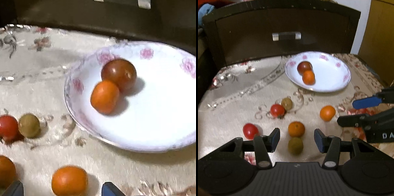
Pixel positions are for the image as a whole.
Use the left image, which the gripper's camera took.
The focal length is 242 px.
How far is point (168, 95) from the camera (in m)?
0.270
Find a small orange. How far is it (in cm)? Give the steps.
Position in the image: (105, 98)
Edge pixels: (98, 112), (111, 81)
Span in pixels = sqrt((111 - 98)^2 + (112 - 81)^2) = 34 px
Real span ≈ 3.7 cm
Depth = focal length * real span / span in pixels = 242 * 3.7 / 34 = 26.3 cm
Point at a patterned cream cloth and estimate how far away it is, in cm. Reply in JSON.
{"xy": [176, 192], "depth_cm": 20.0}
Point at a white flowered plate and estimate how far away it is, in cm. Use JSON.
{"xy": [144, 146], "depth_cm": 21.3}
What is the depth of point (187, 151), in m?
0.225
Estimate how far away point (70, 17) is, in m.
0.384
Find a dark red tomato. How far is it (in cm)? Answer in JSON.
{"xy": [120, 75], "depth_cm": 26.4}
